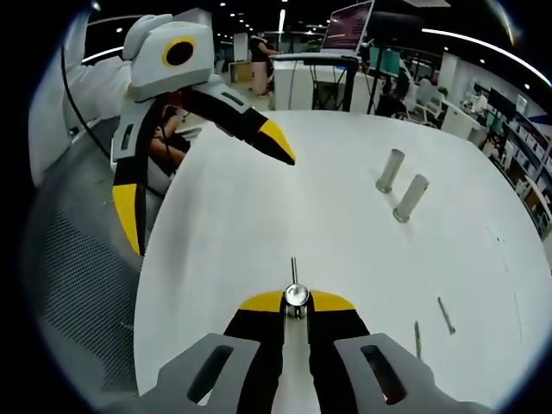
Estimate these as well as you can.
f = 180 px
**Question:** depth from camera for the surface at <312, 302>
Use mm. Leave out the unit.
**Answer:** 97

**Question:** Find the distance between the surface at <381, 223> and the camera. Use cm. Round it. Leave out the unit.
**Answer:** 20

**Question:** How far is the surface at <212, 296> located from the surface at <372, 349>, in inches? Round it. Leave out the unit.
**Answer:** 6

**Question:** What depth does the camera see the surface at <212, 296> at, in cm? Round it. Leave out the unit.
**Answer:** 15

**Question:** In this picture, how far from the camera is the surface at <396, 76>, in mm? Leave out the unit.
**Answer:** 1102

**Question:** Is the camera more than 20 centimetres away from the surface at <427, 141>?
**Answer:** yes

